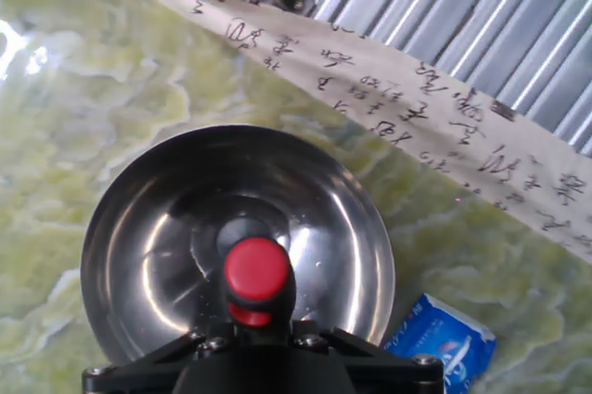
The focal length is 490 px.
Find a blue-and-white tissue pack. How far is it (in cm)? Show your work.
Location: (437, 332)
Edge pixels: (407, 318), (483, 371)
Size in the image = sqrt((483 - 407)^2 + (371 - 318)^2) = 93 px
True size: about 10.2 cm
Distance from the camera = focal length * true size / size in the image = 490 * 10.2 / 93 = 53.7 cm
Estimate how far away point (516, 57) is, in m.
0.550
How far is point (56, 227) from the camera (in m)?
0.561
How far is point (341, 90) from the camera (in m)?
0.539
